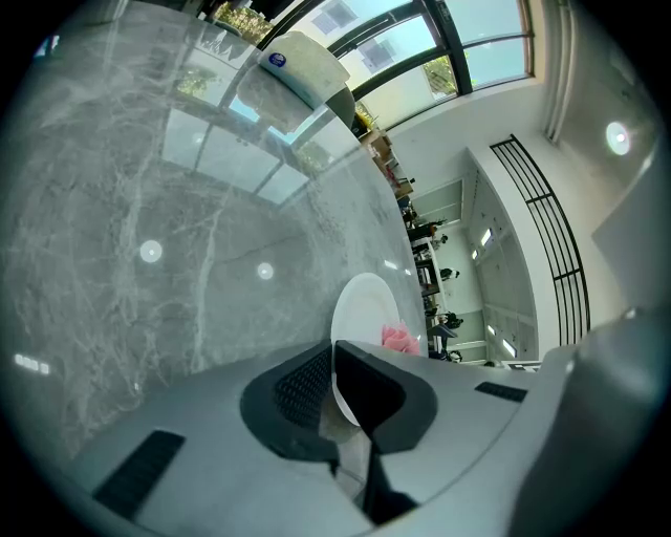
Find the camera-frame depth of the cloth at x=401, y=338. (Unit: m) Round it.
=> The cloth at x=401, y=338 sits about 0.16 m away.
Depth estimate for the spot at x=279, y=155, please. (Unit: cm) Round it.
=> Looks like 13 cm.
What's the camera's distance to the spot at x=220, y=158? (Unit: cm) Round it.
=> That's 8 cm.
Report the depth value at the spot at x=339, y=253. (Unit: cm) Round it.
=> The spot at x=339, y=253 sits about 16 cm away.
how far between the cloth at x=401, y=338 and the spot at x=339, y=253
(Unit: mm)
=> 120 mm or so.
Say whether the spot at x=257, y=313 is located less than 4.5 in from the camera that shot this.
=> Yes
